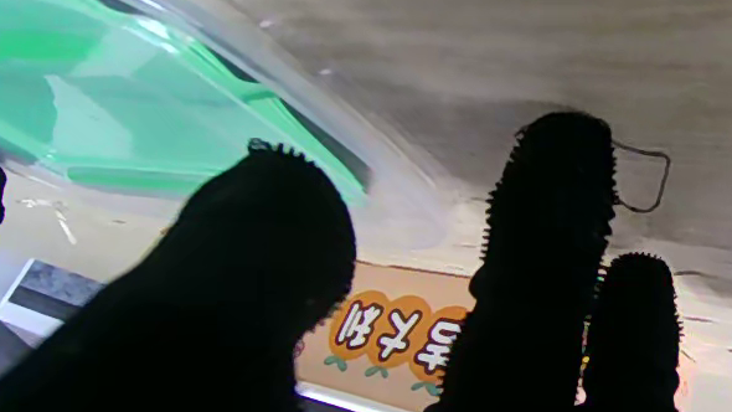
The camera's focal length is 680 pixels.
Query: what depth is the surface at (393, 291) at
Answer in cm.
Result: 25.8cm
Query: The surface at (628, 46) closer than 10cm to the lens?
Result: Yes
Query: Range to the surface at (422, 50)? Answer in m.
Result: 0.105m
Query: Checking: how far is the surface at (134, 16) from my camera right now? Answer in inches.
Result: 5.2in
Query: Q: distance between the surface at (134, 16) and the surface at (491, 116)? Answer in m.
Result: 0.064m
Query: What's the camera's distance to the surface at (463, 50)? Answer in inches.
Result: 3.9in
